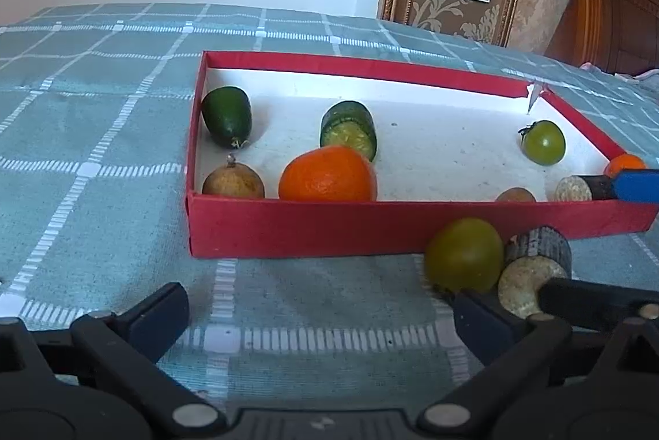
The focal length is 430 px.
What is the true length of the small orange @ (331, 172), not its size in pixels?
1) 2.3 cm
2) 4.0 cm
2

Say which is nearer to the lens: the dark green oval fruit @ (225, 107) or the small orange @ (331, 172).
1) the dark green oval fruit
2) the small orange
2

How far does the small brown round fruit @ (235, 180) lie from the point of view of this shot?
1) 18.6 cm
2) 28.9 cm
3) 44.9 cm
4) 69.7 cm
1

